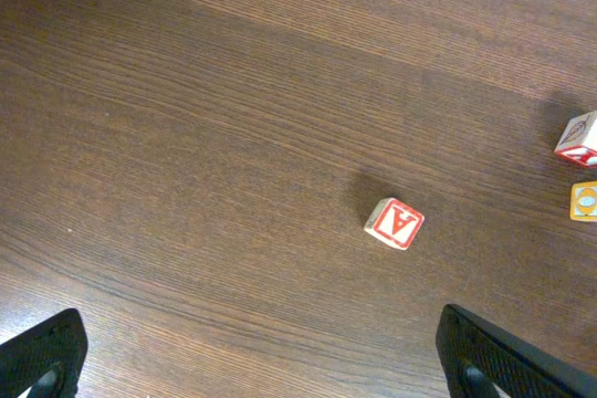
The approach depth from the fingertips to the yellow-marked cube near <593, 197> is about 175 millimeters.
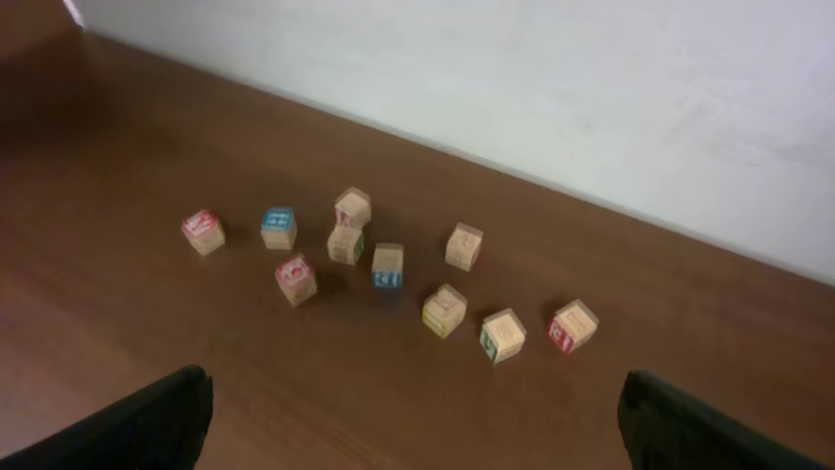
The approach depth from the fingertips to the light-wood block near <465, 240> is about 350 millimeters.
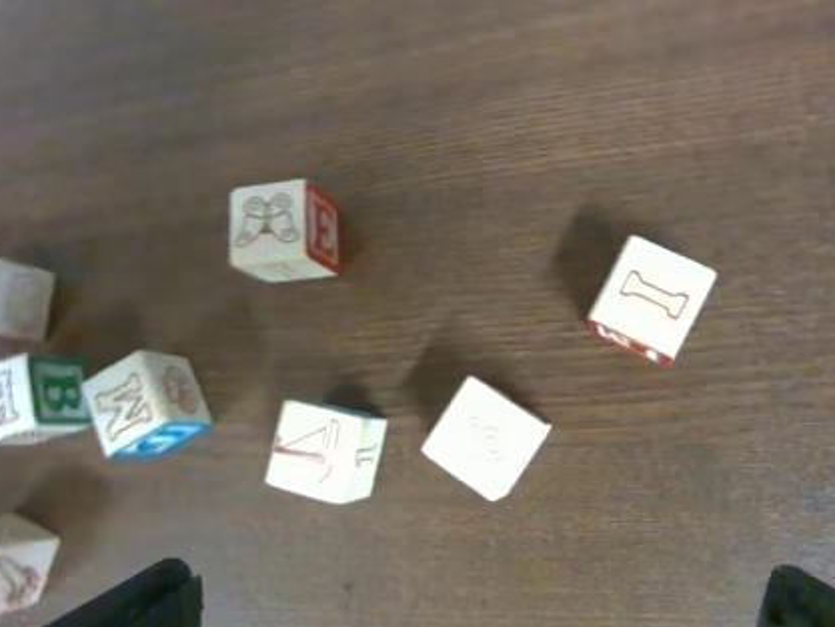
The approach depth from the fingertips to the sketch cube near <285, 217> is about 165 millimeters.
